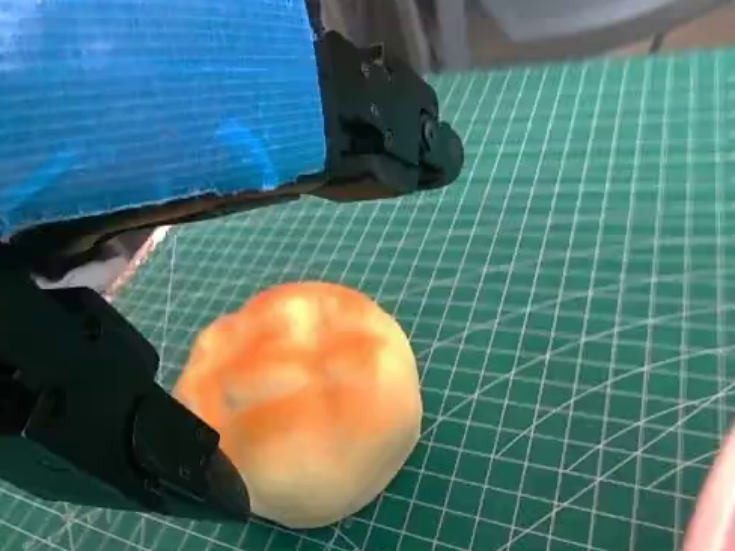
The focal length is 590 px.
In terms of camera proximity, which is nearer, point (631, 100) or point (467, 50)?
point (631, 100)

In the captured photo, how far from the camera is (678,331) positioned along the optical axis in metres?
0.193

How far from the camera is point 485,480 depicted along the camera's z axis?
0.173m

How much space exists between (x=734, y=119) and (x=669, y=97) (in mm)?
32

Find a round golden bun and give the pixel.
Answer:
[306,398]

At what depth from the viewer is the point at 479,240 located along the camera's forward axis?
0.809 ft

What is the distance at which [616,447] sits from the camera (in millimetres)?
171

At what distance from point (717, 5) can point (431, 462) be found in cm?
86.0

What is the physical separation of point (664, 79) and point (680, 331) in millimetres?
154

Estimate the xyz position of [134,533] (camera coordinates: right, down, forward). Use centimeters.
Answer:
(-7.7, 8.6, 18.8)

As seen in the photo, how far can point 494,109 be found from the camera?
1.030 ft

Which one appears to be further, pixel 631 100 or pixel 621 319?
pixel 631 100

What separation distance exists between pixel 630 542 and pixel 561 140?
7.20 inches

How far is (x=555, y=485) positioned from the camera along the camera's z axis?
16.8cm

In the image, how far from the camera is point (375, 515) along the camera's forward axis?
6.82 inches

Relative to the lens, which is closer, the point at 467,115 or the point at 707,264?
the point at 707,264

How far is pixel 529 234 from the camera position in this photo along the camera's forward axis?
9.53 inches

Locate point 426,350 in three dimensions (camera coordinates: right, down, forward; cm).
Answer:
(2.1, 2.7, 21.3)
